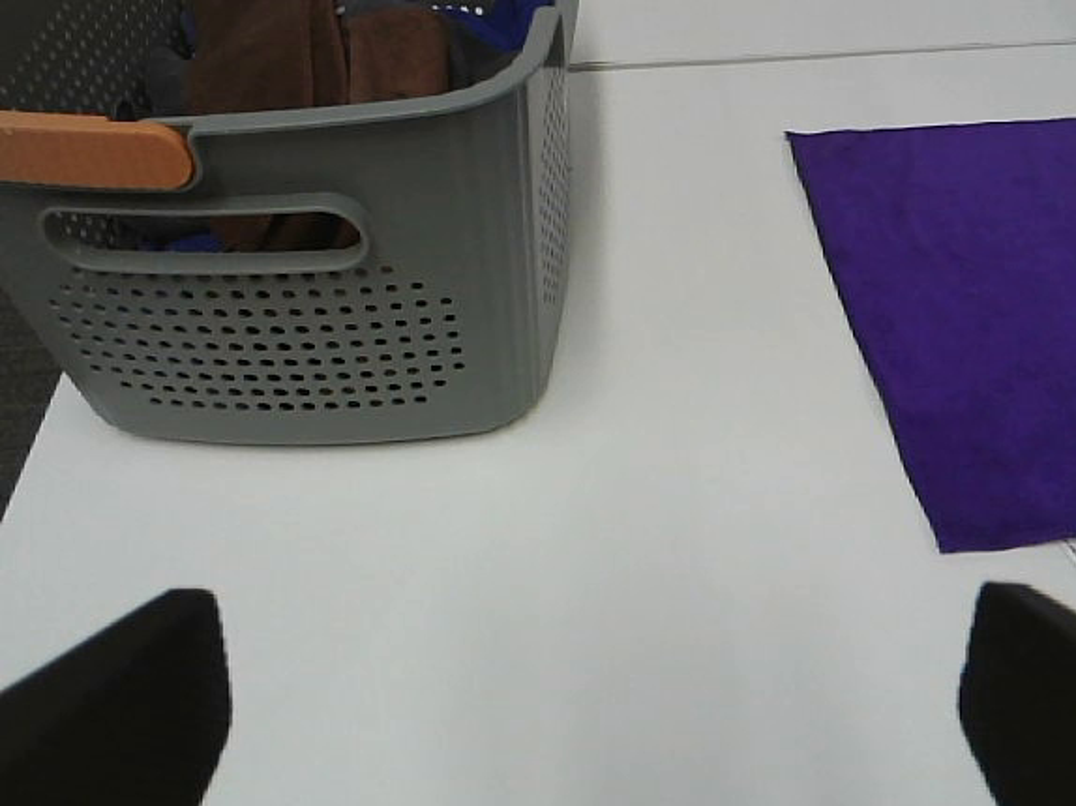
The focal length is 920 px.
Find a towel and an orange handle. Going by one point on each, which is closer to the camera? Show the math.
Towel: pixel (1024, 310), depth ~ 50.2 cm
Orange handle: pixel (92, 152), depth ~ 31.0 cm
Compare the depths: 31.0 < 50.2
Answer: orange handle
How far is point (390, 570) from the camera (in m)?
0.410
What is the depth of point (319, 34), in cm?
48.6
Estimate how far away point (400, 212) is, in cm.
34.1
